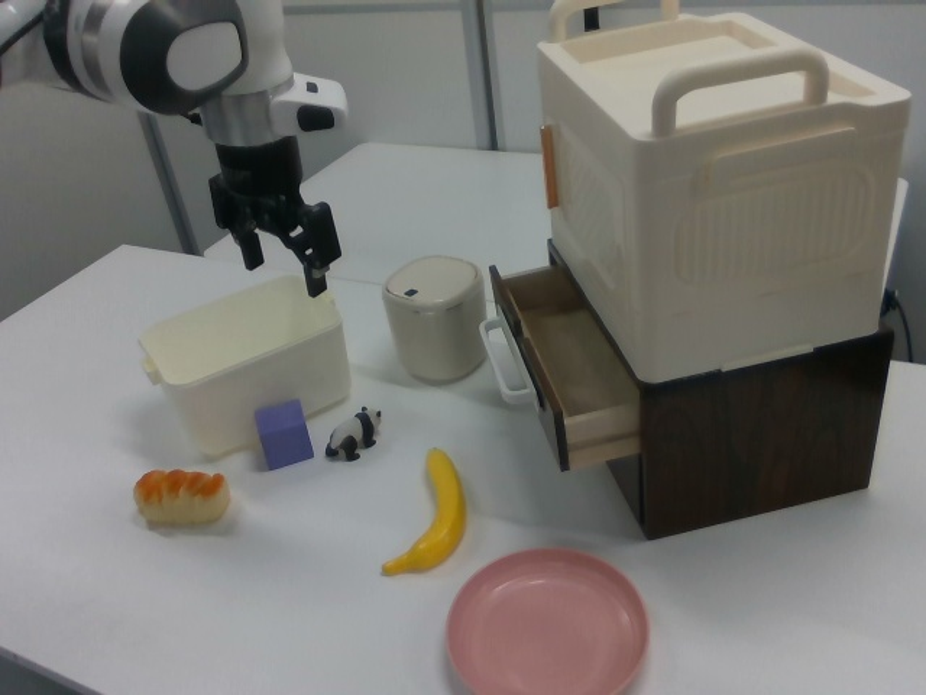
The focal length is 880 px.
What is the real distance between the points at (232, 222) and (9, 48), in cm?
27.7
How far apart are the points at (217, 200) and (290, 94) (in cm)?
17.1
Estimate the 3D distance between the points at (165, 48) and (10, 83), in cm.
14.0
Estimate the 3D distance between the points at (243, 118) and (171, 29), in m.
0.121
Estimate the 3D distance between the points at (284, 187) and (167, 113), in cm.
15.0
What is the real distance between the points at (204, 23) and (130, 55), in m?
0.060
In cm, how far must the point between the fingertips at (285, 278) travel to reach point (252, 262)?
4.4
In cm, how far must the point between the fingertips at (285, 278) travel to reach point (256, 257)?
4.5
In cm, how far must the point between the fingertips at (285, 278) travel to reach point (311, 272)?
5.8
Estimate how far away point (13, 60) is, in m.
0.680
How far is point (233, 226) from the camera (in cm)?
90.7
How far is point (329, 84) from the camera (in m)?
0.807
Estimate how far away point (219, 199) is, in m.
0.886
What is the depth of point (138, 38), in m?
0.640
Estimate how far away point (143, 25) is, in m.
0.639
